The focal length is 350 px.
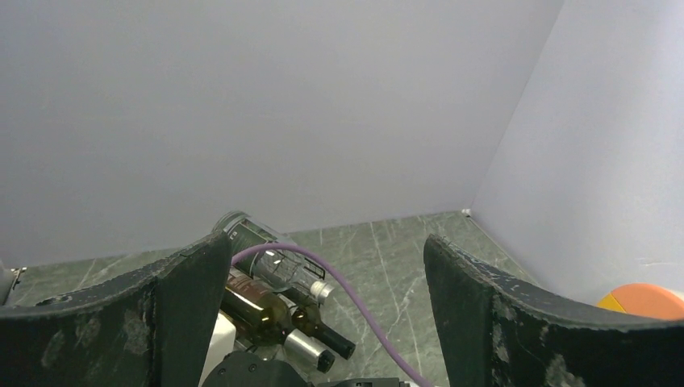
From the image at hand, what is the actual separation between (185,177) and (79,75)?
24.7 cm

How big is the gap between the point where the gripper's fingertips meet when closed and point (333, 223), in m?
0.800

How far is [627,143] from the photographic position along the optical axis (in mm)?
725

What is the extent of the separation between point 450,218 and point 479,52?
1.585ft

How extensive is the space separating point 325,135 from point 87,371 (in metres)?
0.742

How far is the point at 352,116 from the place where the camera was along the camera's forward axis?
2.578 ft

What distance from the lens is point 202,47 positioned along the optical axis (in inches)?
23.53

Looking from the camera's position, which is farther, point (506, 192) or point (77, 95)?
point (506, 192)

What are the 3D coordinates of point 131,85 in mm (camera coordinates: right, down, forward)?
(-358, -190, 590)

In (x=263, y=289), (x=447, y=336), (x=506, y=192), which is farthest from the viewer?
(x=506, y=192)

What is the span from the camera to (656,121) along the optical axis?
67.9cm

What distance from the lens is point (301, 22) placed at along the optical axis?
2.088ft

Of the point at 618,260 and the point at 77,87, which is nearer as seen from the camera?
the point at 77,87

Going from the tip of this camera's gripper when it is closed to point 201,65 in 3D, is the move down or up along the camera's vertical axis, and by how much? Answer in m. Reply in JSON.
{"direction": "up", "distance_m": 0.248}

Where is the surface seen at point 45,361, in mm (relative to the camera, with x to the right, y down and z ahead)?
(-47, 27, 55)

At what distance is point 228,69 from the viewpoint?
24.97 inches

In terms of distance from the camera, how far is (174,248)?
79.6 cm

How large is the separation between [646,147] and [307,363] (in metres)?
0.773

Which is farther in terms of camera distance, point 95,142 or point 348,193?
point 348,193

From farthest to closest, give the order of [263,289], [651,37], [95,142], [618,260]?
[618,260] → [651,37] → [95,142] → [263,289]

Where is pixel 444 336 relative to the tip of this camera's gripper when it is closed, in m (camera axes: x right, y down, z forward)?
(0.042, 0.031, -0.030)

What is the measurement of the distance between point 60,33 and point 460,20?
73.8 cm

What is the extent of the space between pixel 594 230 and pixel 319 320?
667 mm

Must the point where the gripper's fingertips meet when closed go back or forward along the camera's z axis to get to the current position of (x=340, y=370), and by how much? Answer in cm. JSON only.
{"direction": "forward", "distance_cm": 47.0}

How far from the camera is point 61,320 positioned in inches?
2.21

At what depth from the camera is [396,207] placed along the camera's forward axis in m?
1.007

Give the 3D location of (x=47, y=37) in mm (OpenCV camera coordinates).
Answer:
(-440, -237, 516)
